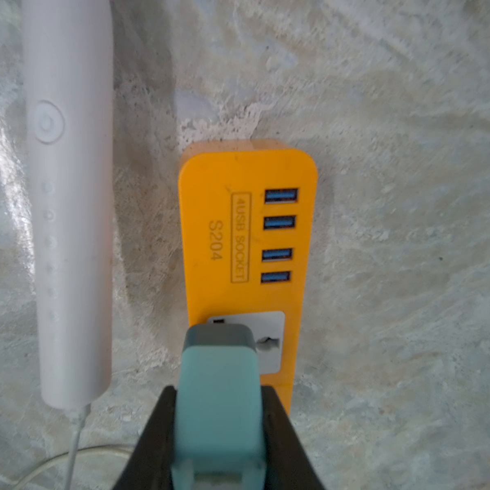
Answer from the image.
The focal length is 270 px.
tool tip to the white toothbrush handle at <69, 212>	8 cm
